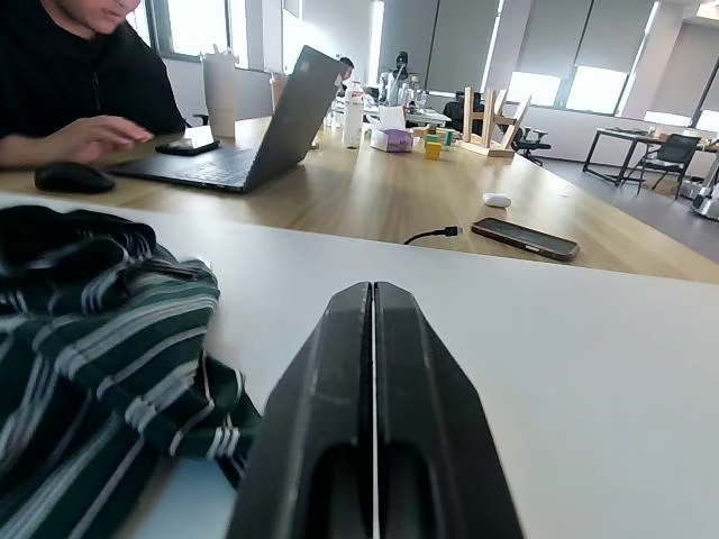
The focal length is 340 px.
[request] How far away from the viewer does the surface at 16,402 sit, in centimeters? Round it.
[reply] 14 cm
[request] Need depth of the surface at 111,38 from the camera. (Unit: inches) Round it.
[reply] 29 in
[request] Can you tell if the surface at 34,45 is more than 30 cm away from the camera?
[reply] yes
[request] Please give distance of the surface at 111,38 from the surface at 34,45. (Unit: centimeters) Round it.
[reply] 16 cm
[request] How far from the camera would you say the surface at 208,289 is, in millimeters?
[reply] 240 mm
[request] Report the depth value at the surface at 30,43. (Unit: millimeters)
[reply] 632 mm
